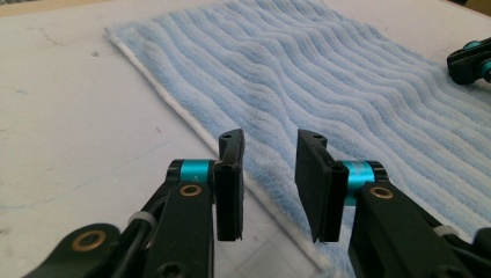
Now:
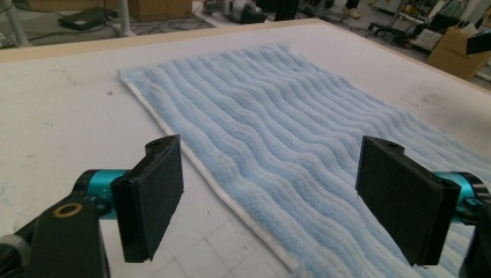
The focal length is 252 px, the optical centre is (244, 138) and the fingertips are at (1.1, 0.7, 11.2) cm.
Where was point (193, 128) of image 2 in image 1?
[197, 93]
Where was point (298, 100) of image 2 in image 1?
[318, 54]
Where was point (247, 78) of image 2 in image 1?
[258, 31]
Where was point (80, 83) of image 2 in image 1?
[61, 44]
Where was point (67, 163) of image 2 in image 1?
[44, 140]
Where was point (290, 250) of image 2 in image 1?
[320, 246]
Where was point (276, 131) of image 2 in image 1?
[292, 92]
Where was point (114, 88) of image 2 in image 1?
[100, 48]
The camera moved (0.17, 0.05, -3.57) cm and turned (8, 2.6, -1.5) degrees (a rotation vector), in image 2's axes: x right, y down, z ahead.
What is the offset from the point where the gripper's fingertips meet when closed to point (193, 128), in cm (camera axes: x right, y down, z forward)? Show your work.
Same point in image 1: (197, 93)
Lens distortion: small
Without the rotation = (197, 93) rotated by (-8, -2.6, 1.5) degrees = (187, 127)
Shift in x = 187 - 193 = -6 px, too small to triangulate
Depth ≈ 22.1 cm
Right of the camera = (x - centre x) × depth / focal length = (193 - 244) × 22.1 / 252 = -4.5 cm
Down from the camera = (y - centre y) × depth / focal length = (128 - 138) × 22.1 / 252 = -0.9 cm
Offset = (right, down, depth) - fingertips = (-4.5, -0.9, 22.1) - (1.1, 0.7, 11.2) = (-5.6, -1.6, 10.9) cm
Between the fingers? no
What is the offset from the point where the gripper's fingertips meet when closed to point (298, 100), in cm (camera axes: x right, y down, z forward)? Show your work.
Same point in image 1: (318, 54)
Lens distortion: small
Without the rotation = (318, 54) rotated by (-8, -2.6, 1.5) degrees = (305, 94)
Shift in x = 305 - 298 = 7 px, too small to triangulate
Depth ≈ 29.2 cm
Right of the camera = (x - centre x) × depth / focal length = (298 - 244) × 29.2 / 252 = 6.3 cm
Down from the camera = (y - centre y) × depth / focal length = (100 - 138) × 29.2 / 252 = -4.4 cm
Offset = (right, down, depth) - fingertips = (6.3, -4.4, 29.2) - (1.1, 0.7, 11.2) = (5.2, -5.1, 18.0) cm
Between the fingers? no
